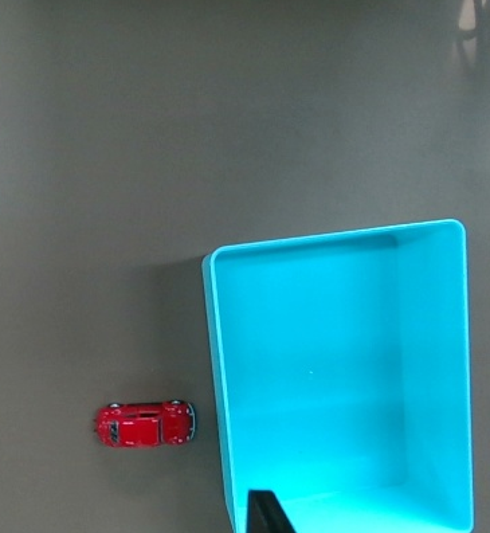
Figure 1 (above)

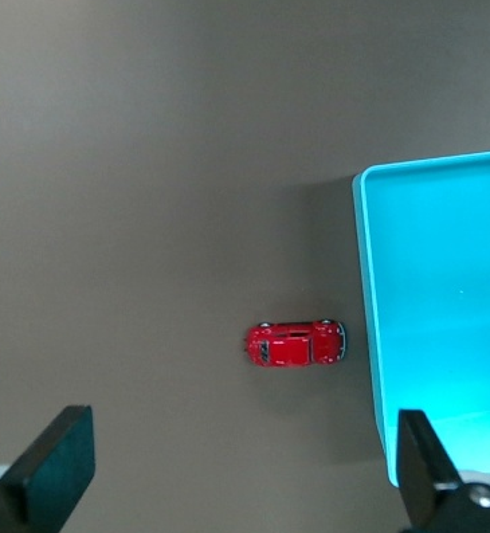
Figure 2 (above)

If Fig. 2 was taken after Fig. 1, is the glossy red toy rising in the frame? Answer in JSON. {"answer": "yes"}
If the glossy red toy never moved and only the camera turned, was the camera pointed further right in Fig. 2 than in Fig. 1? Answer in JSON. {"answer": "no"}
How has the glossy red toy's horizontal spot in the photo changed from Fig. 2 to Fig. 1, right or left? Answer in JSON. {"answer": "left"}
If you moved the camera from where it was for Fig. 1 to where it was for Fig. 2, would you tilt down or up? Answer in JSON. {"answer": "down"}
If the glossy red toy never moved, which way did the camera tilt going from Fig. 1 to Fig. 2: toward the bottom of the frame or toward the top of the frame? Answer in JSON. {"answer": "toward the bottom of the frame"}
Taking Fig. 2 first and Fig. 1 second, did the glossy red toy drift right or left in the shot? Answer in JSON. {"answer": "left"}
